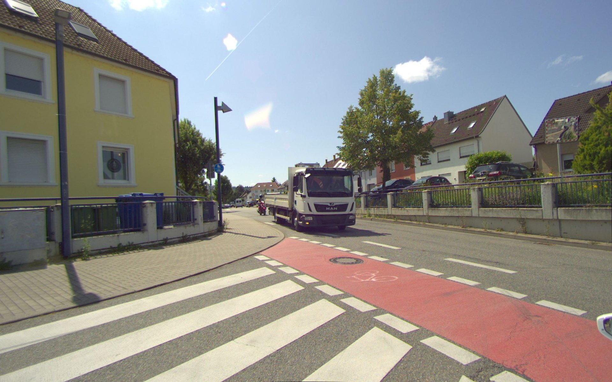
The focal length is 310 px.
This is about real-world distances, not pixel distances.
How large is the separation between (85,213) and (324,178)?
29.2ft

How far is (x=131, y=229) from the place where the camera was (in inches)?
345

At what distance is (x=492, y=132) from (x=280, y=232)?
35122 millimetres

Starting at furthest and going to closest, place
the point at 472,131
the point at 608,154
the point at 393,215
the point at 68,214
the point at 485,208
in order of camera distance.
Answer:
the point at 472,131 > the point at 608,154 > the point at 393,215 > the point at 485,208 > the point at 68,214

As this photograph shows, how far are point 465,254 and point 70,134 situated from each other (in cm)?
1458

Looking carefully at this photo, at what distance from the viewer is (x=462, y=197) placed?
13.9 m

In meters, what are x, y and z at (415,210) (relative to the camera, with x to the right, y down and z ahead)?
(5.27, 0.83, 15.51)

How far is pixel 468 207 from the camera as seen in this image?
511 inches

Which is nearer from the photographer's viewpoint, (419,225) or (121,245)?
(121,245)

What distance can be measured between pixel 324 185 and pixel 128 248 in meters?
7.90

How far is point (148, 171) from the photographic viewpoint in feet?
49.2

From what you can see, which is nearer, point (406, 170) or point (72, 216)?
point (72, 216)

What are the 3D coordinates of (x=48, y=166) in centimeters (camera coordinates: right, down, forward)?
(-980, -99, 1182)

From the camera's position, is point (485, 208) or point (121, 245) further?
point (485, 208)

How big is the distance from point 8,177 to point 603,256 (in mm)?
18158

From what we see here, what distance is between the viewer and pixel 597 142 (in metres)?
20.9

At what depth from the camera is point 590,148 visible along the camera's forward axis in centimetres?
2121

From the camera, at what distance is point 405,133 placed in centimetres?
1919

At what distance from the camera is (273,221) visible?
55.2 ft

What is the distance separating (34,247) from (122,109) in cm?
926

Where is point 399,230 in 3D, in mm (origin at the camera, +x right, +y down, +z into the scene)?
(3501, 1395, 12072)

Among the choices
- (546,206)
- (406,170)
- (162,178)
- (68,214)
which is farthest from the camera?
(406,170)

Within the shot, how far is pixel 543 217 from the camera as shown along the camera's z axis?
10627 millimetres
